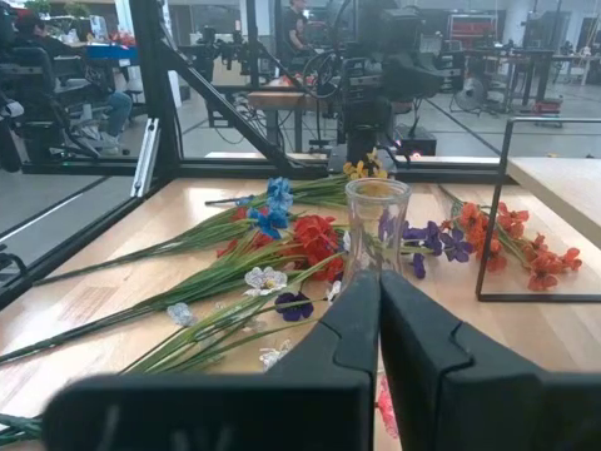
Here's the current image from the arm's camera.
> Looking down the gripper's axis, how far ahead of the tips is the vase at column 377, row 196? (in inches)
7.0 in.
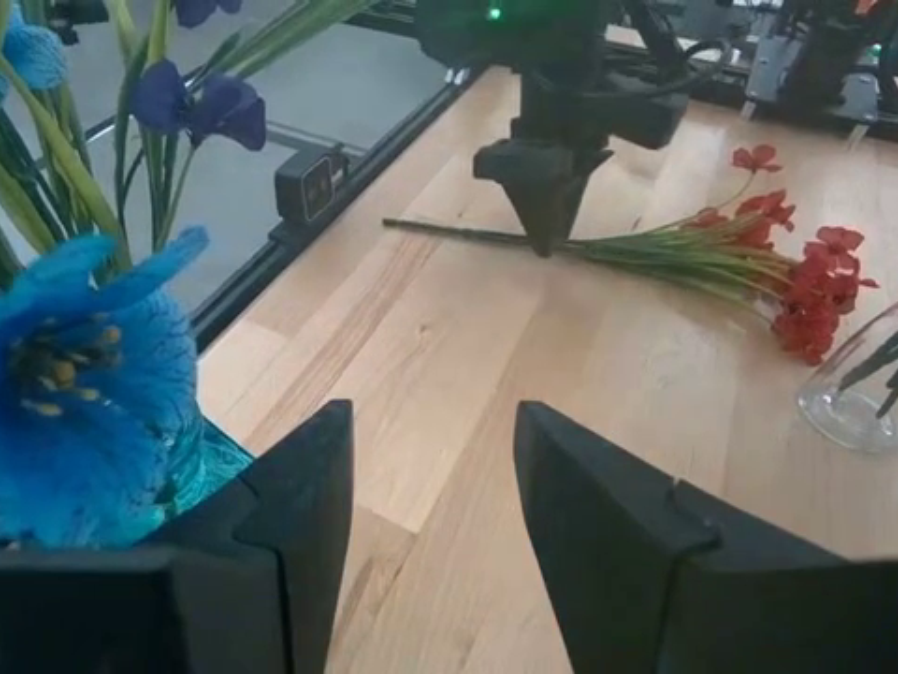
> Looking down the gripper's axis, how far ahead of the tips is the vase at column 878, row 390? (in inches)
9.3 in.
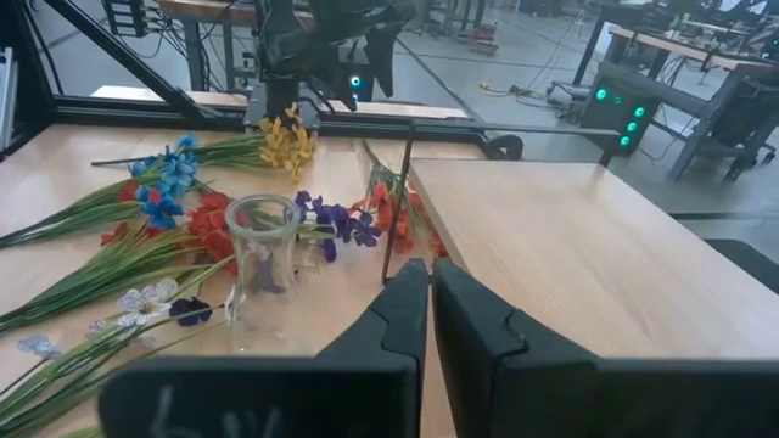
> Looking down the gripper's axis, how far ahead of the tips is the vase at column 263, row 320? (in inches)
8.0 in.
